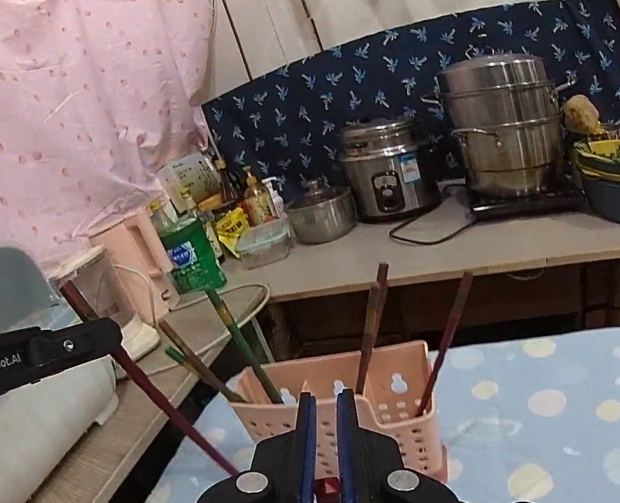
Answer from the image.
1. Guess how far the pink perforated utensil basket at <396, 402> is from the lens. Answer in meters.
0.365 meters.
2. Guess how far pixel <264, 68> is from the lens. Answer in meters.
1.328 meters.
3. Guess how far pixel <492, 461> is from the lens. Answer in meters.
0.332 meters.
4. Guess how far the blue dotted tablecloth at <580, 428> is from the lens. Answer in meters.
0.317 meters.
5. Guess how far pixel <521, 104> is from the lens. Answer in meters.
0.718 meters.
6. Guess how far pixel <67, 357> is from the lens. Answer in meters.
0.144 meters.
